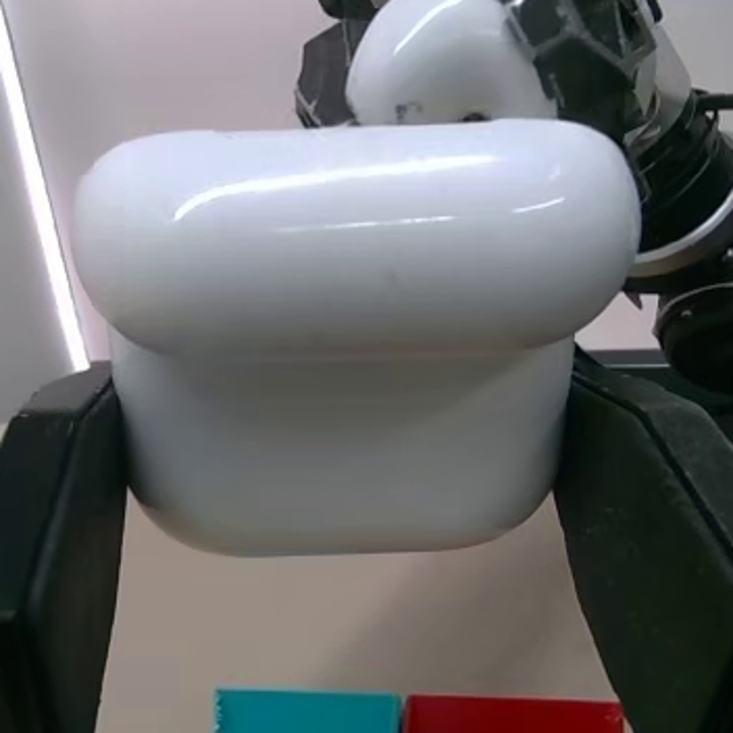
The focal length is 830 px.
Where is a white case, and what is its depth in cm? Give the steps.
Location: (359, 332)
Endpoints: (111, 348), (575, 332)
Size in the image = sqrt((575 - 111)^2 + (348 - 332)^2) = 464 px
True size: about 4.5 cm
Depth = focal length * true size / size in the image = 830 * 4.5 / 464 = 8.0 cm
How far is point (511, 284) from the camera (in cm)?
7.1
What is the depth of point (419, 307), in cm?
7.3
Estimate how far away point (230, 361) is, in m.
0.078
